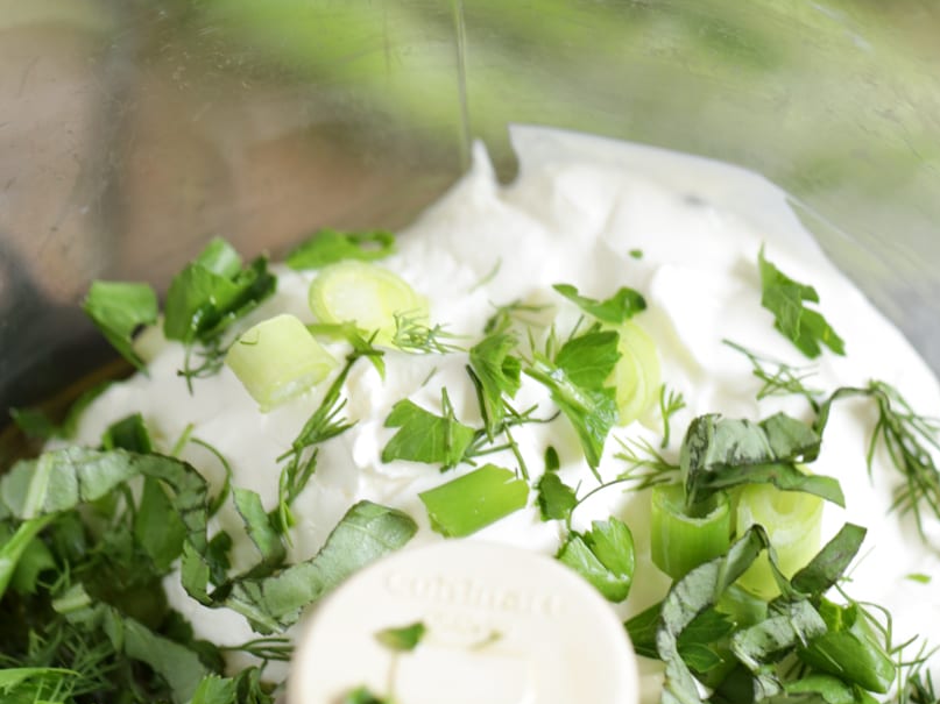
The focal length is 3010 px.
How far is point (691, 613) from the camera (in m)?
0.389
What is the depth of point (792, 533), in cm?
40.1
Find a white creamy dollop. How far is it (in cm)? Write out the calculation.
Pixel: (688, 324)
Edge pixels: (97, 399), (939, 393)
Span in the image = sqrt((939 - 97)^2 + (399 - 393)^2) = 842 px
Actual span: about 11.7 cm
Depth = focal length * actual span / span in the image = 3010 * 11.7 / 842 = 41.8 cm
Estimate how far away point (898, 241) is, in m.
0.451
